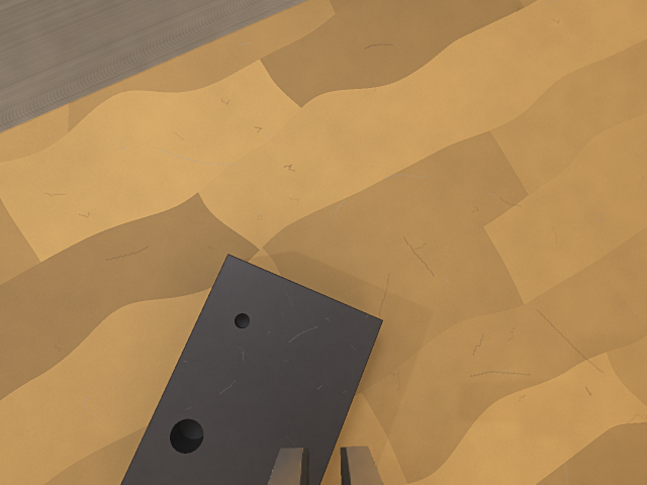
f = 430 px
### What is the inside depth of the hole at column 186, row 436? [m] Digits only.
0.02

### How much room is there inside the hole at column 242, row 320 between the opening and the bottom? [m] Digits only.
0.01

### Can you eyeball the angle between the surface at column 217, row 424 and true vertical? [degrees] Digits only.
90

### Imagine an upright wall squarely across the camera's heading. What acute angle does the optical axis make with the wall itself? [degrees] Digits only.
11

